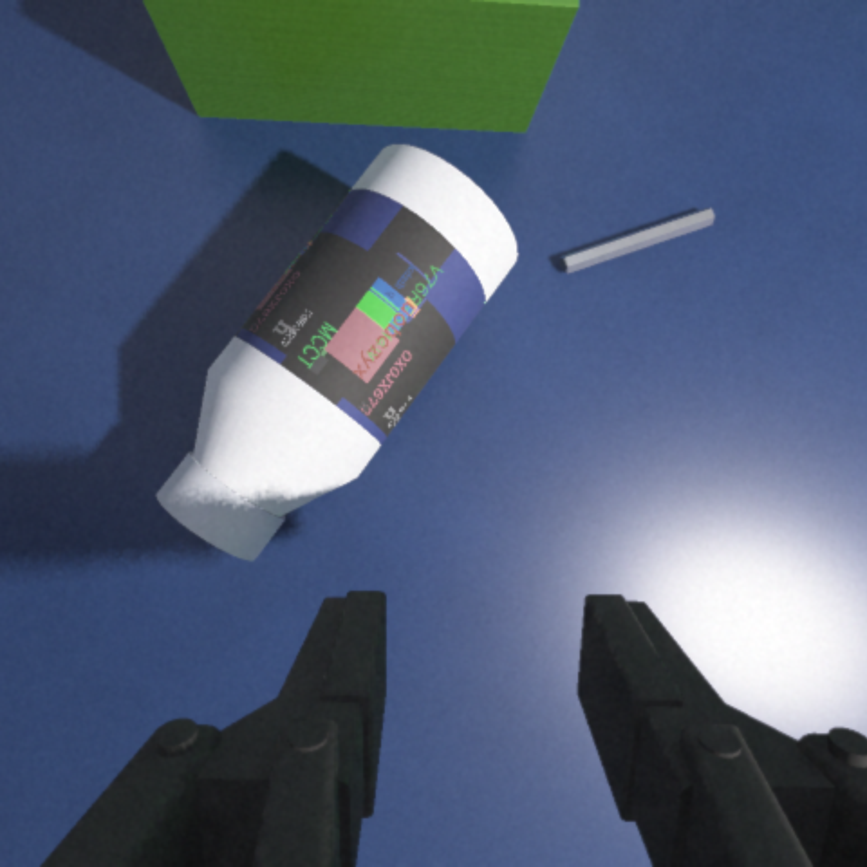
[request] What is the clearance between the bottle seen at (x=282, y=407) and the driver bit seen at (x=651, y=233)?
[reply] Approx. 2.5 cm
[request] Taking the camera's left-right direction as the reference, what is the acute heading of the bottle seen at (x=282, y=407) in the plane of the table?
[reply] Approx. 54°
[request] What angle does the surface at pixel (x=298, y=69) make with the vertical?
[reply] Approx. 0°
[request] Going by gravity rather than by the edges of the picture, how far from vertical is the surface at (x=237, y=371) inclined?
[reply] Approx. 56°
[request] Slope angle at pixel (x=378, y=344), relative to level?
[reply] Approx. 25°
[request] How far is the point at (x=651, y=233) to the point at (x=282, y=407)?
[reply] Approx. 13.2 cm
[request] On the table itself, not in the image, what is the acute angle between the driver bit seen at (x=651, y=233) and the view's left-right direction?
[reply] Approx. 20°
